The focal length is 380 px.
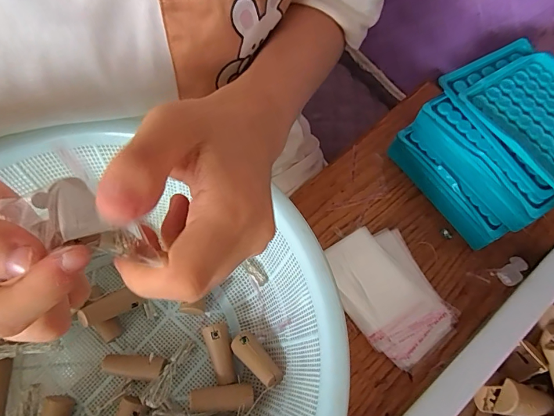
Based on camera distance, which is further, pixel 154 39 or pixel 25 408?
pixel 25 408

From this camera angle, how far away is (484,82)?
13.36 inches

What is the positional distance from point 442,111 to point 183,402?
0.337 metres

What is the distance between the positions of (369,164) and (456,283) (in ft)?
0.481

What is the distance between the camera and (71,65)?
225 millimetres

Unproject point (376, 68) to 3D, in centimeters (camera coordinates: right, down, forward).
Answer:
(13.7, -18.9, 55.2)

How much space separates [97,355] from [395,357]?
0.858 feet

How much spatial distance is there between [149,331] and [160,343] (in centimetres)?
1.5

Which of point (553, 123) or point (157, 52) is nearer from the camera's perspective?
point (157, 52)

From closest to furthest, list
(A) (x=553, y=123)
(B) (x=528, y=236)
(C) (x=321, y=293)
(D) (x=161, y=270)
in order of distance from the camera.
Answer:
(D) (x=161, y=270)
(C) (x=321, y=293)
(A) (x=553, y=123)
(B) (x=528, y=236)

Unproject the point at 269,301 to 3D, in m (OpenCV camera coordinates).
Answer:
(-0.007, 0.081, 0.315)

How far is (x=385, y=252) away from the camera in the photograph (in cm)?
35.3

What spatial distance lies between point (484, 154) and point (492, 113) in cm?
3.6

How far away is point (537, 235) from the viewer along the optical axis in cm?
38.2

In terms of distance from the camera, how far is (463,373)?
21.5cm

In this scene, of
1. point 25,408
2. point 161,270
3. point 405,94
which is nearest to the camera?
point 161,270

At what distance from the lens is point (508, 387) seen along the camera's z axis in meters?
0.216

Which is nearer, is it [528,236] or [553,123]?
[553,123]

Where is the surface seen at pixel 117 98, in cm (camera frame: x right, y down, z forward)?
(-10.5, -7.0, 25.4)

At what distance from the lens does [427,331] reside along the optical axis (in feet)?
1.068

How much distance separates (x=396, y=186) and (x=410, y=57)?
0.204m

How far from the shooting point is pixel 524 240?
0.375 meters

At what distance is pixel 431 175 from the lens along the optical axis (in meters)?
0.368
